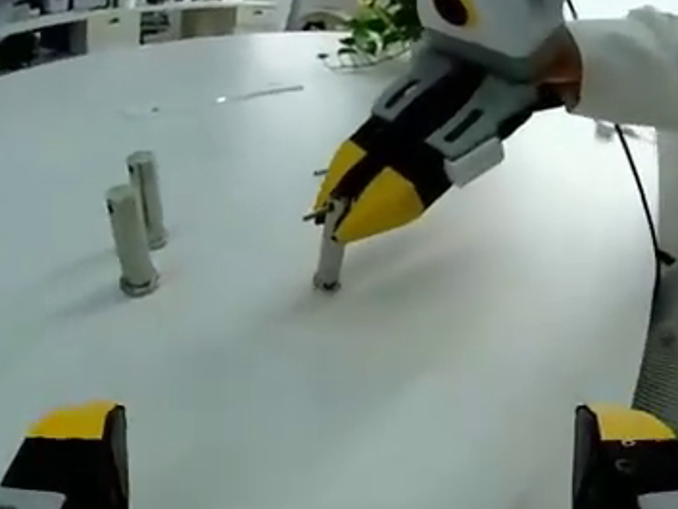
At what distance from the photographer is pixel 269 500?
0.478 feet

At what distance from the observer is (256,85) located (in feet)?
2.015

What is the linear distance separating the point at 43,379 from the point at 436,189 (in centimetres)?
23.0

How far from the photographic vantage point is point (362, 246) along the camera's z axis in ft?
0.972

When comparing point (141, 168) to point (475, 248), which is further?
point (475, 248)

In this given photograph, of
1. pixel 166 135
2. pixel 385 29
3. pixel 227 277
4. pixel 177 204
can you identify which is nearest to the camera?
pixel 227 277

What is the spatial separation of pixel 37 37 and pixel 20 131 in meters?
3.703

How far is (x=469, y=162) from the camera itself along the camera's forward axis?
19.5 centimetres

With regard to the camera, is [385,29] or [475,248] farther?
[385,29]

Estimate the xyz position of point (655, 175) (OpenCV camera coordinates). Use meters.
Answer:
(0.628, -0.148, 0.616)

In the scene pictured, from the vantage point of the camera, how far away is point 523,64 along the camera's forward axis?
174mm

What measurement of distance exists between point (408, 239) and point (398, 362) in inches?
4.75

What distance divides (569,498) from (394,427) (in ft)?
0.328

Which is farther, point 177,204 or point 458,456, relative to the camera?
point 177,204

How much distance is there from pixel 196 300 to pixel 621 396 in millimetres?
273

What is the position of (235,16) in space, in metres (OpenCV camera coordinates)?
(-0.843, -1.901, 2.789)

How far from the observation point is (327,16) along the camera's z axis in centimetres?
180.5

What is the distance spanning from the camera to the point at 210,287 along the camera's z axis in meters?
0.241

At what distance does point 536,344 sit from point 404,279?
0.100 meters

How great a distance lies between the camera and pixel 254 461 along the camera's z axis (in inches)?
6.26

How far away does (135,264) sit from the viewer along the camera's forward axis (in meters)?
0.215

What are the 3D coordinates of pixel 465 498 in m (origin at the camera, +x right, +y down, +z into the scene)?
(0.057, 0.111, 0.154)

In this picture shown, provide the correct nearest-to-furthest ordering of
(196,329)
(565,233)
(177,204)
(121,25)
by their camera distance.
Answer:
(196,329)
(177,204)
(565,233)
(121,25)
